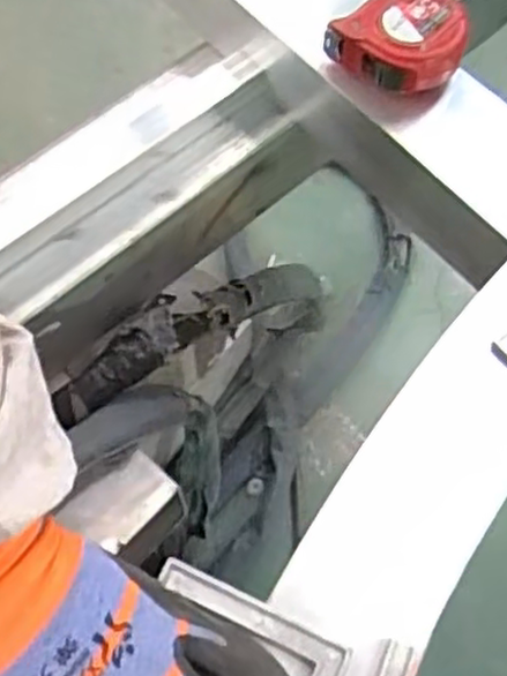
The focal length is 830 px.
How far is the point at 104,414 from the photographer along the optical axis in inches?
22.80

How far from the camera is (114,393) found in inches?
23.04

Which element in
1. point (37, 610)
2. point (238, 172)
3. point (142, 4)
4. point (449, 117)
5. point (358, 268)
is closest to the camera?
point (37, 610)

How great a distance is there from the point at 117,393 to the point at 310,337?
491 millimetres

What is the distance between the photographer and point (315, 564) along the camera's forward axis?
15.49 inches

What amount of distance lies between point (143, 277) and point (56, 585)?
0.278 m

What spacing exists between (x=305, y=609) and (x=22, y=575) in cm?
12.5

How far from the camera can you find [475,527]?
0.404 meters

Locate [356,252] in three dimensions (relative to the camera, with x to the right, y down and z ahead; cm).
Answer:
(13.8, -11.6, 110.9)

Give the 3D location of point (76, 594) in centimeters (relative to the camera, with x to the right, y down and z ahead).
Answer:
(-7.3, 10.6, 35.7)

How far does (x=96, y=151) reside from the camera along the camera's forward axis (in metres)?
0.601

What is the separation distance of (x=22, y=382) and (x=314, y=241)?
788 millimetres

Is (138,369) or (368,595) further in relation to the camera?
(138,369)

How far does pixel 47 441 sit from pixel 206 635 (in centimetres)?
10.5

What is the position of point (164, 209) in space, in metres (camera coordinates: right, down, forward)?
(-0.058, -0.084, 0.538)

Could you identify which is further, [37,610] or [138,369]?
[138,369]

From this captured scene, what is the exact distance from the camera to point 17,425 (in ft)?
1.126

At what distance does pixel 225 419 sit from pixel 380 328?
0.229m

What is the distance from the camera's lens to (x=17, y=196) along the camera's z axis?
0.578m

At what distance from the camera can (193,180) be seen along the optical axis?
545 mm

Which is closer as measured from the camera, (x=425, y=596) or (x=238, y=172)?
(x=425, y=596)

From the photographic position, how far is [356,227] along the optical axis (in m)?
1.094

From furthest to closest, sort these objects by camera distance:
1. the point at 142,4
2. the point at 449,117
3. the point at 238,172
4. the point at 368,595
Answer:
the point at 142,4, the point at 238,172, the point at 449,117, the point at 368,595
